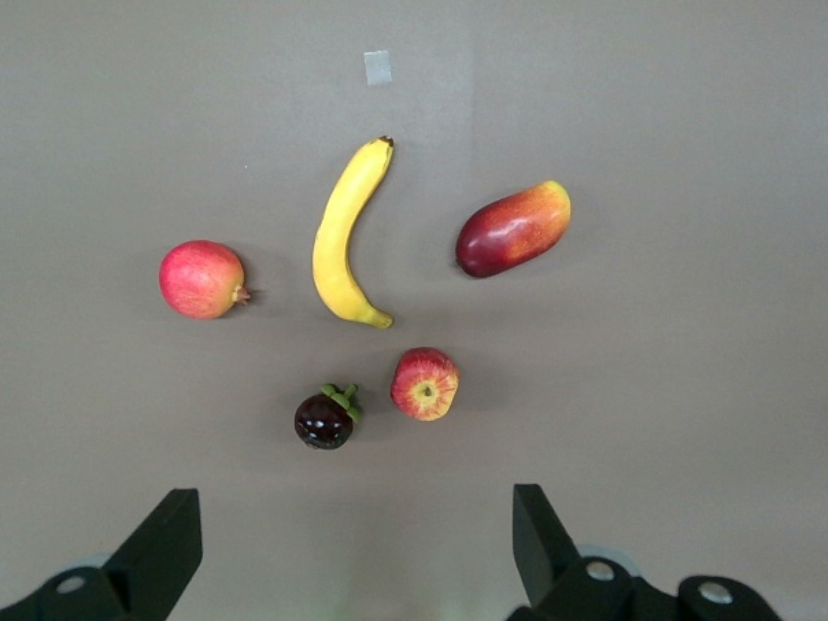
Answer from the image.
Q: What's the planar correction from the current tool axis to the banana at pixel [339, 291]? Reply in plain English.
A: Move the gripper 4.4 cm to the left and 3.7 cm up.
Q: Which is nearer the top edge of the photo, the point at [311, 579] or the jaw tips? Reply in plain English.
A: The jaw tips are nearer the top of the photo than the point at [311, 579].
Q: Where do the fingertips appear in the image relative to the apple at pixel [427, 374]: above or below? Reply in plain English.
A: In the image, the fingertips are below the apple at pixel [427, 374].
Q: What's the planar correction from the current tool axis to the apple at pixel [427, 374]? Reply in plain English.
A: To line the gripper up with the apple at pixel [427, 374] in its own frame, it should move 4.2 cm to the right and 4.2 cm down.
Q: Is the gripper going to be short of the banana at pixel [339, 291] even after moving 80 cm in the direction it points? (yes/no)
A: no
